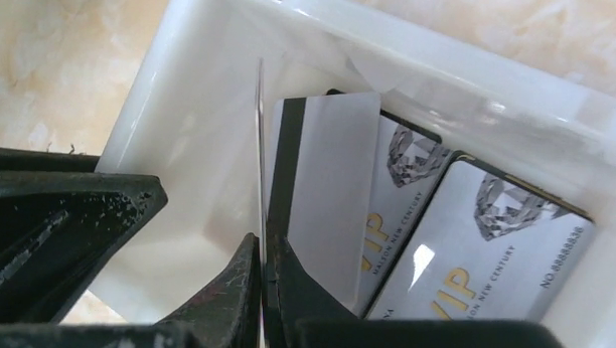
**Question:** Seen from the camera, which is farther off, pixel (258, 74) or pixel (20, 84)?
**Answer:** pixel (20, 84)

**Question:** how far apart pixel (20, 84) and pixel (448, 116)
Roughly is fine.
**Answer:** 10 in

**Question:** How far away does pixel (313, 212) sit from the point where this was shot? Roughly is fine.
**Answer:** 7 in

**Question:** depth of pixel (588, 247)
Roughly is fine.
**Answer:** 6 in

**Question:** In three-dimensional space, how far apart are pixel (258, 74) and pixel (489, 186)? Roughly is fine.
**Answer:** 4 in

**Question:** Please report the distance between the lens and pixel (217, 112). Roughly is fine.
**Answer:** 7 in

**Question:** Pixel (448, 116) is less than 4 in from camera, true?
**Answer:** nope

